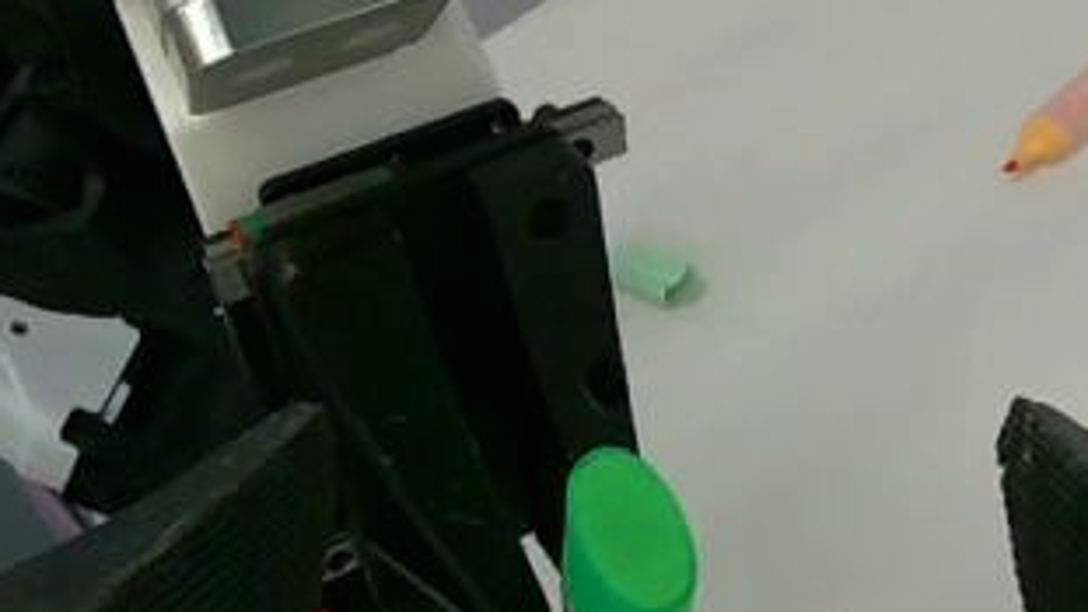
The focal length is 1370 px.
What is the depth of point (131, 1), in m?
0.213
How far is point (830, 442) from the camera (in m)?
0.559
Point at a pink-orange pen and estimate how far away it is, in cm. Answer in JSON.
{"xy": [1079, 113], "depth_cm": 61.9}
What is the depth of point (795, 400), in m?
0.577
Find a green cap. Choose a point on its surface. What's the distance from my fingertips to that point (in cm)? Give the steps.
Where the fingertips would meet: at (662, 441), depth ≈ 14.9 cm
Green cap: at (627, 543), depth ≈ 19.0 cm
Ahead = object depth - fingertip depth = 19.0 - 14.9 = 4.1 cm
Right of the fingertips ≈ -0.5 cm
Down from the fingertips ≈ 2.0 cm
Distance = √(ahead² + right² + down²) = √(4.1² + (-0.5)² + 2.0²) = 4.6 cm
